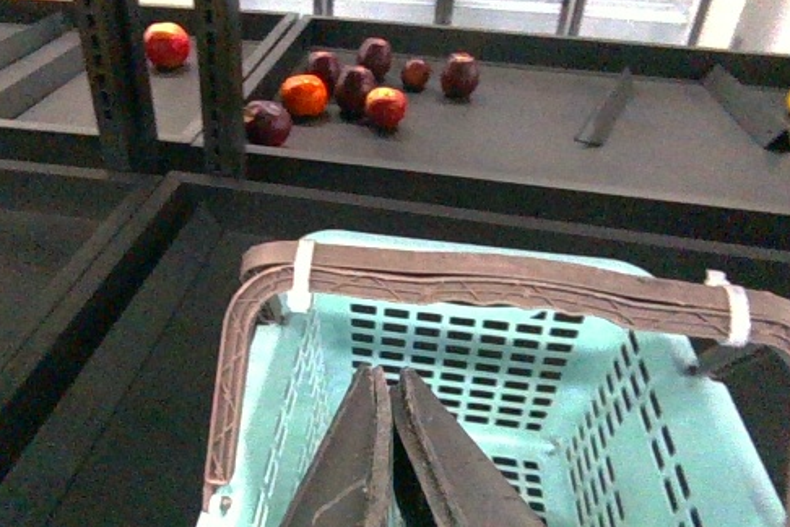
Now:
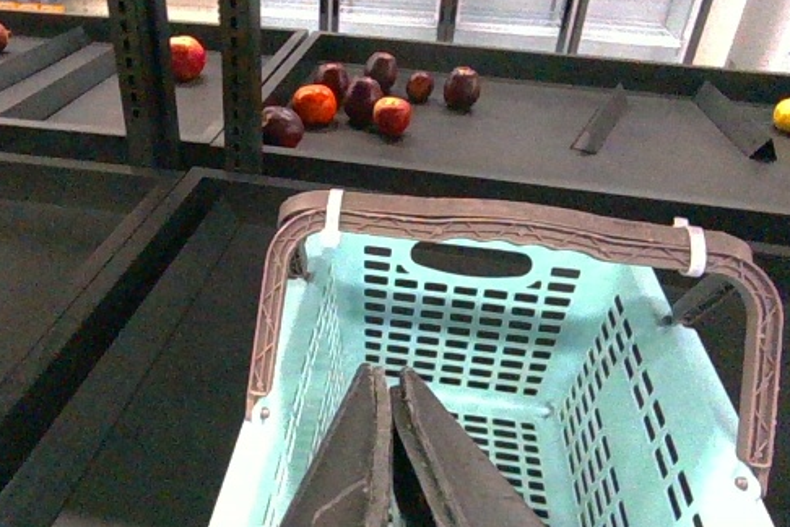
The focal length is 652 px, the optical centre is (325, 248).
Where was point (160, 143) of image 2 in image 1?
[135, 144]
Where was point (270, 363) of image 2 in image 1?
[231, 445]
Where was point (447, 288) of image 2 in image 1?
[442, 319]
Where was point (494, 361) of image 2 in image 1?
[494, 395]
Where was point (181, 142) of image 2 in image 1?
[158, 142]
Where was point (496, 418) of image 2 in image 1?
[496, 456]
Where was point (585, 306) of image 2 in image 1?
[596, 338]
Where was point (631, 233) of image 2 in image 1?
[658, 294]
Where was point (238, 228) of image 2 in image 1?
[219, 236]
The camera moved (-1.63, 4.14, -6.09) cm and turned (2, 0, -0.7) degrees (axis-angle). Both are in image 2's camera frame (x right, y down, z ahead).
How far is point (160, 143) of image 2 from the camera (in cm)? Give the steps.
Match in image 1: (135, 144)
Lens distortion: small
Corrected for the turn = (135, 144) rotated by (-2, 0, 0.7) degrees = (137, 165)
Shift in x = 137 − 160 = -23 px
Pixels from centre = 137 − 325 = -188 px
Depth = (focal length × move right − pixels from centre × move ahead) ÷ shift = (652 × (-1.63) − (-188) × (-6.09)) ÷ (-23) = (-1062.76 − 1144.92) ÷ (-23) = -2207.68 ÷ (-23) = 96.0 cm
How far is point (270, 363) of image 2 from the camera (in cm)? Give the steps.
Match in image 1: (231, 445)
Lens distortion: small
Corrected for the turn = (231, 445) rotated by (-2, 0, 0.7) degrees = (227, 469)
Shift in y = 469 − 363 = 106 px
Pixels from centre = 469 − 248 = 221 px
Depth = (focal length × move down − pixels from centre × move ahead) ÷ shift = (652 × 4.14 − 221 × (-6.09)) ÷ 106 = (2699.28 − (-1345.89)) ÷ 106 = 4045.17 ÷ 106 = 38.2 cm
